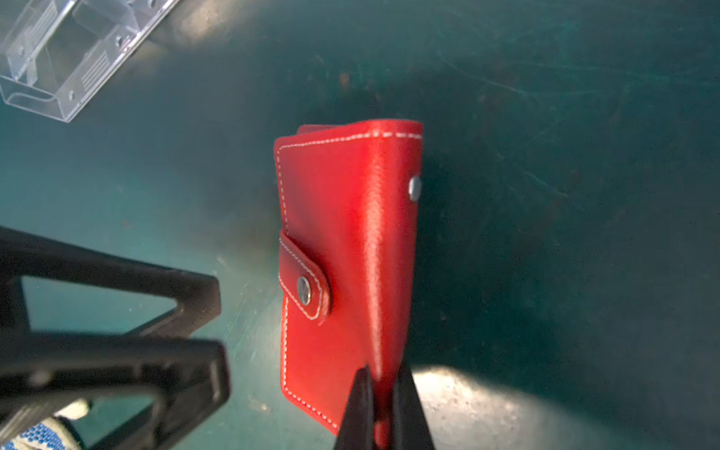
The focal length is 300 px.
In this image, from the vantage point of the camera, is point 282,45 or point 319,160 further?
point 282,45

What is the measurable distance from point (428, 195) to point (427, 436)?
0.08m

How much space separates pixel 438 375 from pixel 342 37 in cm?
14.7

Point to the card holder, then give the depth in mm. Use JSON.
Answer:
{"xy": [346, 223], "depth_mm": 93}

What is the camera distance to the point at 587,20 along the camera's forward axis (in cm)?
10.3

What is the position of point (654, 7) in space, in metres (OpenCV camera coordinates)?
(0.097, -0.067, 0.096)

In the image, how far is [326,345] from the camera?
112 millimetres

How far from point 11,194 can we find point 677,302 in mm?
443

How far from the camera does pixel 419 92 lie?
12.7cm

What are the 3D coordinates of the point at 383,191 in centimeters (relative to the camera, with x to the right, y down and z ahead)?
(0.6, -0.8, 7.9)

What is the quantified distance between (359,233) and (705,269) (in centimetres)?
11.0

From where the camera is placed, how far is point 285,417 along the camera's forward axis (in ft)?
0.52

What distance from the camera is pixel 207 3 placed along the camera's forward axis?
0.569 feet

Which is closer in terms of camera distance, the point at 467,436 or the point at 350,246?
the point at 350,246

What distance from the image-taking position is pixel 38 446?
23.8 centimetres

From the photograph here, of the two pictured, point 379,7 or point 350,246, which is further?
point 379,7

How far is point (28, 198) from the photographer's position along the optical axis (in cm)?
25.6

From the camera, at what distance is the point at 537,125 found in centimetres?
11.0

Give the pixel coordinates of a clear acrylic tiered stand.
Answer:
[42,30]
